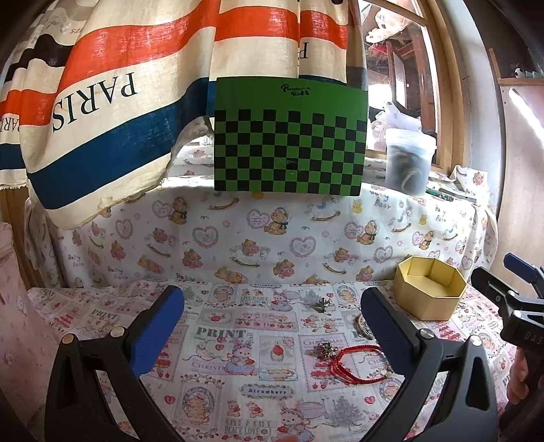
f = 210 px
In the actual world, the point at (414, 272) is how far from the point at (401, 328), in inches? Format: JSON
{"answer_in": 12.5}

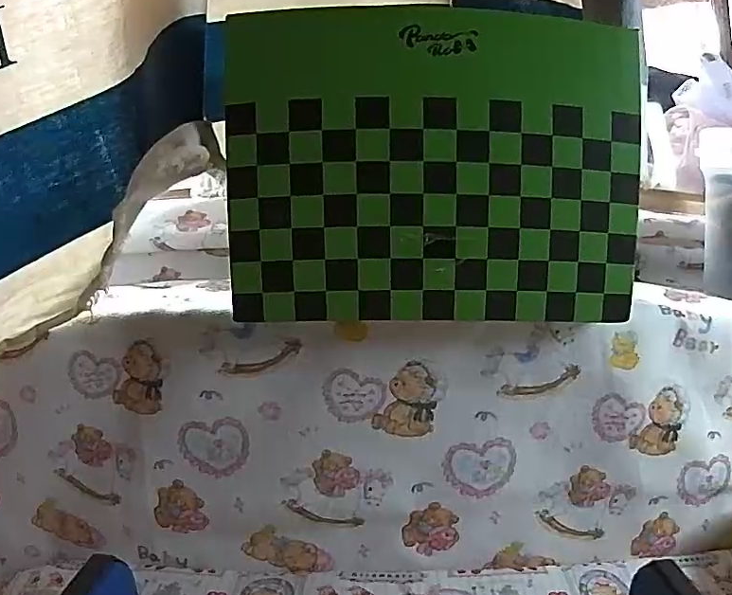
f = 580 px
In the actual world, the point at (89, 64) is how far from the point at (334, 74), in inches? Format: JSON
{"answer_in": 5.2}

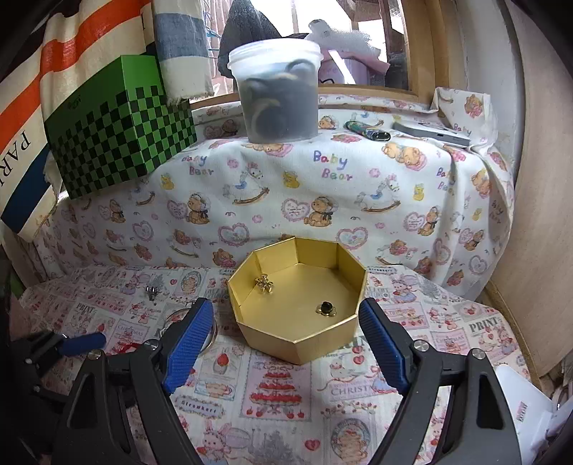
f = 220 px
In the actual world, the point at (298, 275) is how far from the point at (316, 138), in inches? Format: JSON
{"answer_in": 5.9}

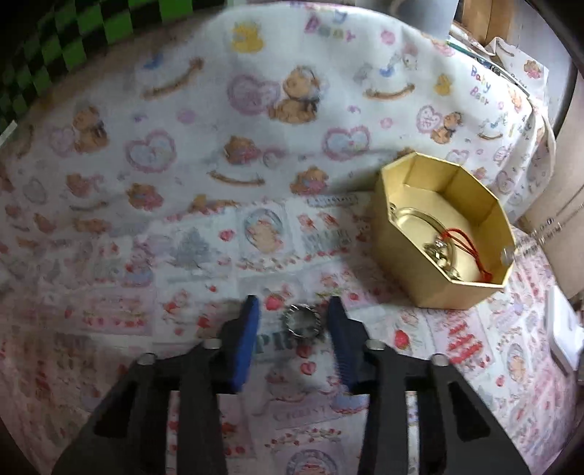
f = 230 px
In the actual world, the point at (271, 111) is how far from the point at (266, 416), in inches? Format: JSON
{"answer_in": 6.7}

